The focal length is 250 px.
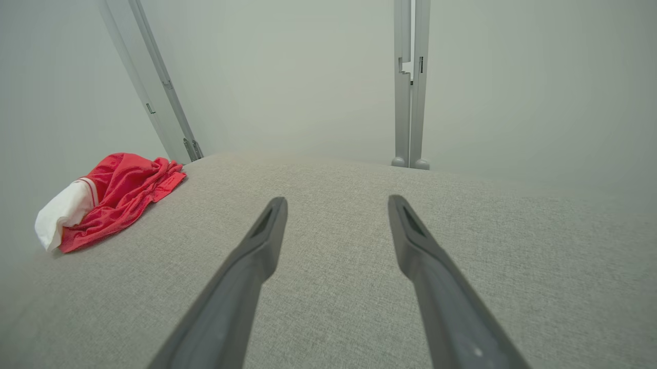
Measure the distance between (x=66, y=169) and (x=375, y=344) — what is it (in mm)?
971

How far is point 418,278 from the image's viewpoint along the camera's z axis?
0.078 m

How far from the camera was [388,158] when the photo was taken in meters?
0.759

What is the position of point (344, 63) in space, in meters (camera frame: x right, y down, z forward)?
(0.043, -0.326, 0.685)

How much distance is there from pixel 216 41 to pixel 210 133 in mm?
410

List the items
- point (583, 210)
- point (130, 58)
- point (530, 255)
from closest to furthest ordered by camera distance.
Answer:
point (530, 255), point (583, 210), point (130, 58)

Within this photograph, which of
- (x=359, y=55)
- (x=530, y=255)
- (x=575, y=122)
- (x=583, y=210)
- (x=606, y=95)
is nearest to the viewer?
(x=530, y=255)

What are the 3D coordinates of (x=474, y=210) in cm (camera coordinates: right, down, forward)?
(17.4, 3.2, 30.0)

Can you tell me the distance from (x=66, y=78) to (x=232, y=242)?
0.805 metres

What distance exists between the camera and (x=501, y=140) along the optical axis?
58.4 centimetres

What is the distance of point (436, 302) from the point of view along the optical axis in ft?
0.218

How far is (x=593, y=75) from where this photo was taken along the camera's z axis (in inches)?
17.76

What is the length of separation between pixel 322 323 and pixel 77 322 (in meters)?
0.268

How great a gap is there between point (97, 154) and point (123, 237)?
0.610 m

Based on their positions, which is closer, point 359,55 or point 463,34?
point 463,34

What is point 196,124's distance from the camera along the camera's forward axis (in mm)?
1159

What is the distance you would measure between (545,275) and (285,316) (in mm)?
228

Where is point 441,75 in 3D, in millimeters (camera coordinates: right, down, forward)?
(263, -252, 583)

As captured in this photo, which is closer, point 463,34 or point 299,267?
point 299,267

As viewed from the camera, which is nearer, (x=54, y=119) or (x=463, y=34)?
(x=463, y=34)

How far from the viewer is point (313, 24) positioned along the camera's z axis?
675 mm

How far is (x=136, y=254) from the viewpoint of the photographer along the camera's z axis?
12.62 inches

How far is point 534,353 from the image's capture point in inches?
6.49
